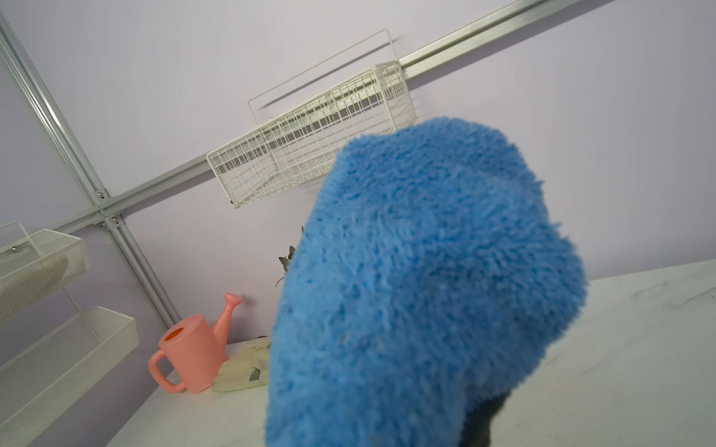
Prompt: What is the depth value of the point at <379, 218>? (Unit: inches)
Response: 2.6

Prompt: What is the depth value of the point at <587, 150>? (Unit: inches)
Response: 19.9

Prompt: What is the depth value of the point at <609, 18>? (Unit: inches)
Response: 17.6

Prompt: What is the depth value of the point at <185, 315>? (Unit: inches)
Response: 34.6

